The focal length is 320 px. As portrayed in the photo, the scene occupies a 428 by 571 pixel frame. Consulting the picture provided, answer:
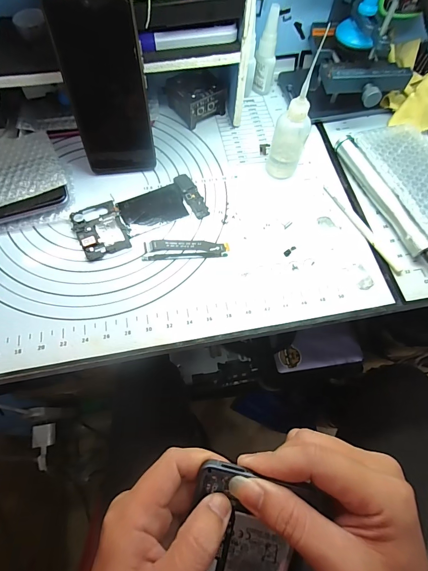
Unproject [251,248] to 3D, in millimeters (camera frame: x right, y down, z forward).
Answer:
(41, -41, 354)

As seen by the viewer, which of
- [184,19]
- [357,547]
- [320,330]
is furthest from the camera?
[320,330]

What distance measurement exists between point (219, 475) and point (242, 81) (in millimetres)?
390

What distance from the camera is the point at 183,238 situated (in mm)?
357

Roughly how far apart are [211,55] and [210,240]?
0.635 feet

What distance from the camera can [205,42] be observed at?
33.4 cm

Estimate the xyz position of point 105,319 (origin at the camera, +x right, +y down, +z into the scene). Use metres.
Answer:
(-0.106, 0.033, 0.316)

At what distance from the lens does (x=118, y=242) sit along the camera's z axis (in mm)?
349

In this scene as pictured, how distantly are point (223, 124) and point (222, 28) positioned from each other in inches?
4.31

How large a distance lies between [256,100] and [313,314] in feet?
1.027

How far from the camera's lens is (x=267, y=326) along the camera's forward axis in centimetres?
31.9

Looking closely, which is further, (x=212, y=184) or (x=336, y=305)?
(x=212, y=184)

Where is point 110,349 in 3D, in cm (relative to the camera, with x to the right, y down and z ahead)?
(-9.8, 6.0, 30.5)

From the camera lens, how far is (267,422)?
37.47 inches

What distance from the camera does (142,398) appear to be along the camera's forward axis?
2.046ft

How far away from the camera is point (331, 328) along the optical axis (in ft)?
2.631

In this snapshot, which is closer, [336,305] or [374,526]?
[374,526]

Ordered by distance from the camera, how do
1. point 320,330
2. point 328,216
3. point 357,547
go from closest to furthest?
point 357,547 → point 328,216 → point 320,330

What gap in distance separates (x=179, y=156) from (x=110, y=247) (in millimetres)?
148

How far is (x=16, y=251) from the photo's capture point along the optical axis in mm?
342

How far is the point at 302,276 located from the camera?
0.344 meters

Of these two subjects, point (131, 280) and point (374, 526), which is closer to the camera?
point (374, 526)

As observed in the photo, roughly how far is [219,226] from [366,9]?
296 millimetres
